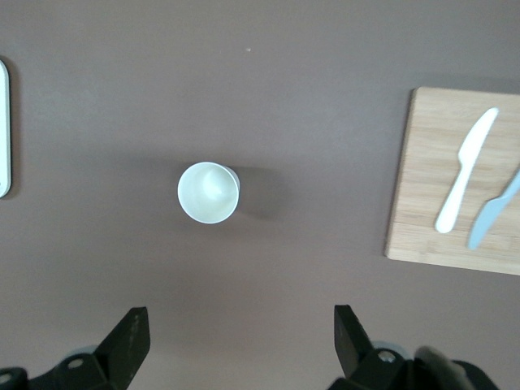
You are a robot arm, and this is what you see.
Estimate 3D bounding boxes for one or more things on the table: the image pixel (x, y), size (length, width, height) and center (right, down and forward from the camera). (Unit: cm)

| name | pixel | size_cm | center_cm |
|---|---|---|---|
| white cup | [208, 192] | [7.0, 7.0, 6.8] | [-6.5, -0.6, 42.9] |

